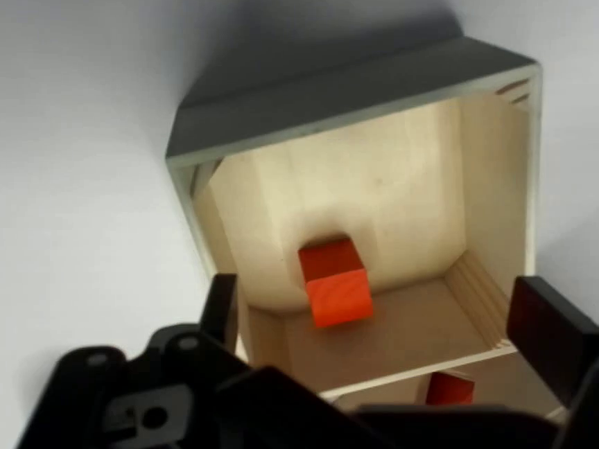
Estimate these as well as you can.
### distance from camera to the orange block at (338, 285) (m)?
around 0.250 metres

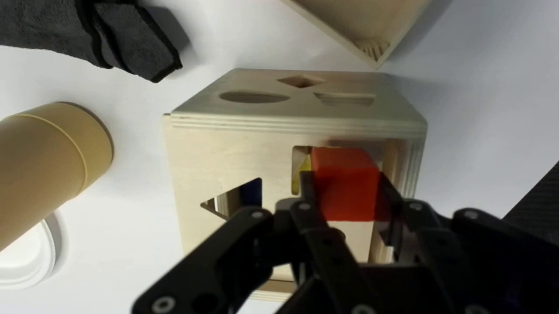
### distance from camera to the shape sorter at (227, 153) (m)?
around 0.200 metres

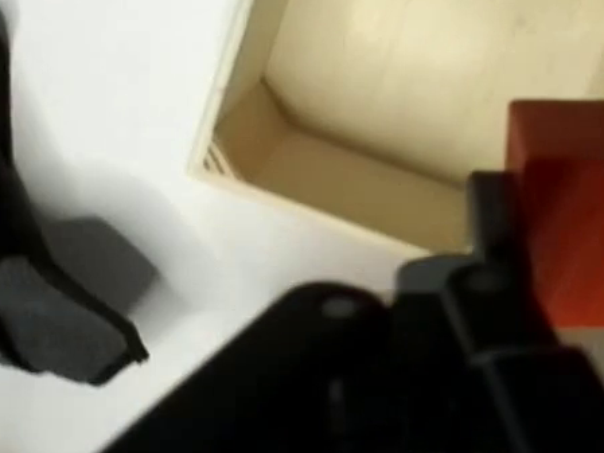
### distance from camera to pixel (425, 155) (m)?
around 0.366 metres

